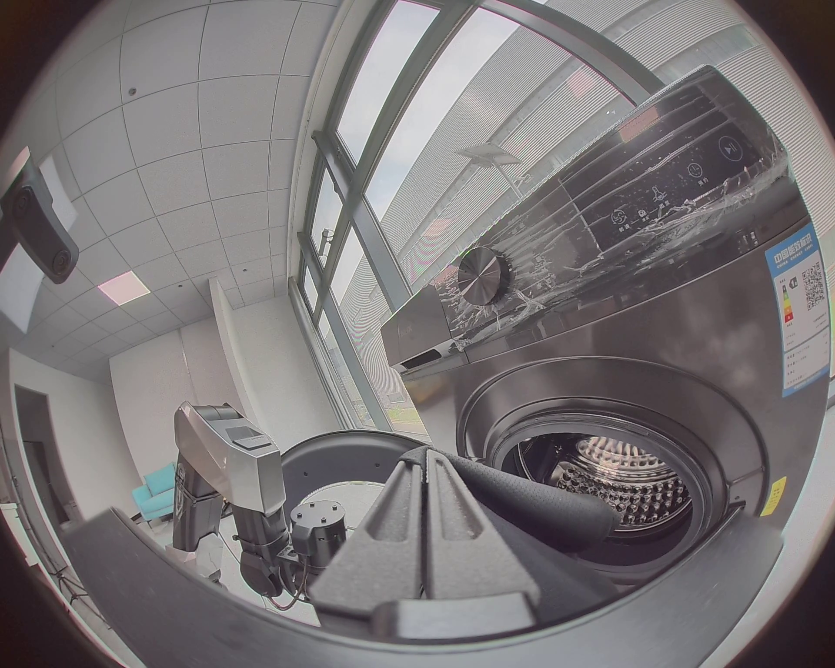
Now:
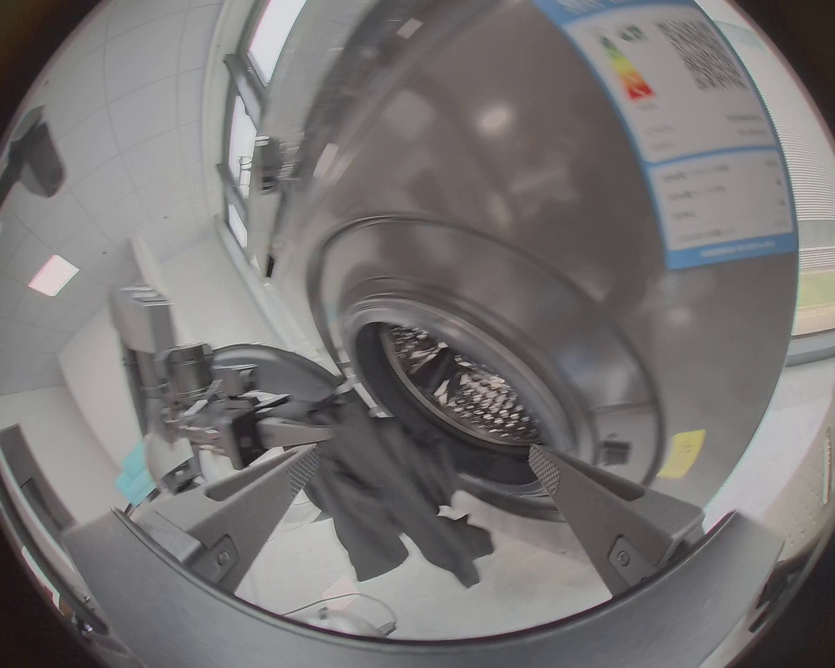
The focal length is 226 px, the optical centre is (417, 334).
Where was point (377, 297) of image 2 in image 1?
[582, 411]
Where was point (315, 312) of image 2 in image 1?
[471, 410]
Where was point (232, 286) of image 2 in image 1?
[296, 345]
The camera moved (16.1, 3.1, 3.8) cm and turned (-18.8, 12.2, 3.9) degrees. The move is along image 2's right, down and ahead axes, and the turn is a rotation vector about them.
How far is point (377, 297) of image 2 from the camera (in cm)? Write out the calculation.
Same point in image 1: (582, 411)
Lens distortion: too large to triangulate
Depth by eye ≈ 19.9 cm
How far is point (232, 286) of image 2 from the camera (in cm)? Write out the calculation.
Same point in image 1: (296, 345)
Lens distortion: too large to triangulate
Depth by eye ≈ 295.7 cm
